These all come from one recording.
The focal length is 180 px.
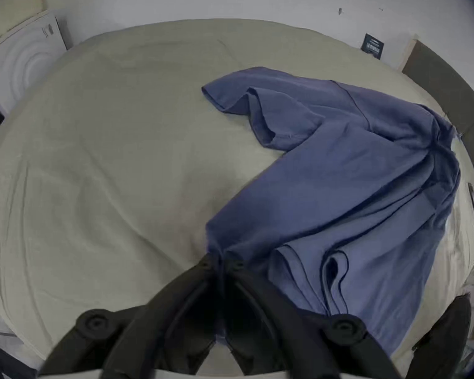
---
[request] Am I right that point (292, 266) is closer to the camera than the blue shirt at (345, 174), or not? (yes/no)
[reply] Yes
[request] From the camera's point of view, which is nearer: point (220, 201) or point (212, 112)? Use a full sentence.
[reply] In the depth comparison of point (220, 201) and point (212, 112), the closer one is point (220, 201).
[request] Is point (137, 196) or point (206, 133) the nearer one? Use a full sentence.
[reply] The nearer to the camera, of point (137, 196) and point (206, 133), is point (137, 196).
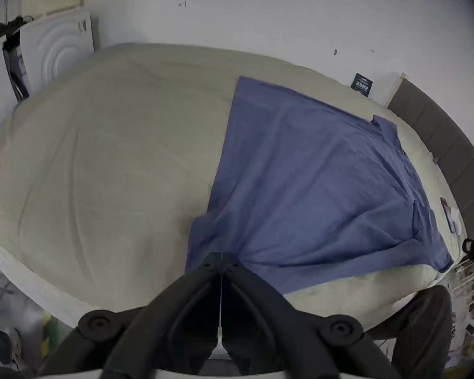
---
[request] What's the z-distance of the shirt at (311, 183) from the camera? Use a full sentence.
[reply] The range from the camera to the shirt at (311, 183) is 0.247 m.
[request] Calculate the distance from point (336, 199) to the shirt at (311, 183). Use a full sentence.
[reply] The shirt at (311, 183) lies at a distance from point (336, 199) of about 0.048 m.
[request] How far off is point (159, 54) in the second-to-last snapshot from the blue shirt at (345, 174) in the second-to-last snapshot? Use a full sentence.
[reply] As the crow flies, the blue shirt at (345, 174) in the second-to-last snapshot to point (159, 54) in the second-to-last snapshot is 0.384 m.
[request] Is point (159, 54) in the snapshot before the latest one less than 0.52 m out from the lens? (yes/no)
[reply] Yes
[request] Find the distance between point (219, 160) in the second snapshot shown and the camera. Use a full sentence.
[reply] The camera is separated from point (219, 160) in the second snapshot shown by 0.239 m.
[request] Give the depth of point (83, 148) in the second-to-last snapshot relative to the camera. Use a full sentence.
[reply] The image puts point (83, 148) in the second-to-last snapshot at a depth of 0.149 m.
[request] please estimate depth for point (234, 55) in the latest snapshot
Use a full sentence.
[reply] Point (234, 55) in the latest snapshot has a depth from the camera of 0.665 m.
